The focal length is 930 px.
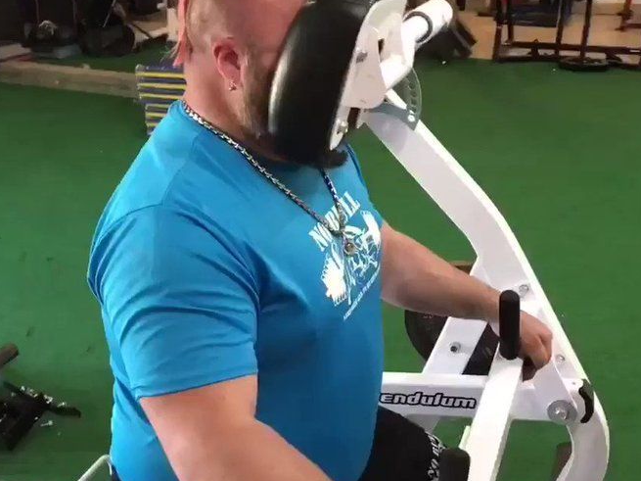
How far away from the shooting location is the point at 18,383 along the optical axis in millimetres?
2632

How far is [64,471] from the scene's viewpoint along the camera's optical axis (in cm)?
228

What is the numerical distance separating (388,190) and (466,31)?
11.1 ft

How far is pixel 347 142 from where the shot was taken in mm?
1299

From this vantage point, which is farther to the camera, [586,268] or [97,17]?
[97,17]

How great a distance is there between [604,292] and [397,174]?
141cm

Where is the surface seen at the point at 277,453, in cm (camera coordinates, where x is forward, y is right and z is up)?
(99, -5, -23)

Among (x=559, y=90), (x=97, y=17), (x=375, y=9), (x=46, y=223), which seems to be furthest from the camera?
(x=97, y=17)

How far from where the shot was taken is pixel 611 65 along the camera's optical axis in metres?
6.66

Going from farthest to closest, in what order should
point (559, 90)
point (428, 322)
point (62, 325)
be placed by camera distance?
point (559, 90) → point (62, 325) → point (428, 322)

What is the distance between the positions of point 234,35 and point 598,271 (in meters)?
2.56

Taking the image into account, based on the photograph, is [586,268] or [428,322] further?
[586,268]

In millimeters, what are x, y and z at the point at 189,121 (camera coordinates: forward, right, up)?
(1137, -161, 145)

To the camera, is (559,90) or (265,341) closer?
(265,341)

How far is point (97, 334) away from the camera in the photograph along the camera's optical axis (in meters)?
2.90

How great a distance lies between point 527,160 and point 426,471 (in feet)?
10.8

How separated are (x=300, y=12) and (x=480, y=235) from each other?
86 cm

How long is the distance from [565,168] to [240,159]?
3.58m

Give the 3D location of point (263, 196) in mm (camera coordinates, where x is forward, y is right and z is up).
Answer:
(1131, -69, 54)

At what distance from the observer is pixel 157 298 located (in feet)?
3.17

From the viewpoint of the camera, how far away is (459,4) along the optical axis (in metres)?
8.21

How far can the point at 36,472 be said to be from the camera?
2.27 m

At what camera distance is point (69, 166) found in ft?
14.6
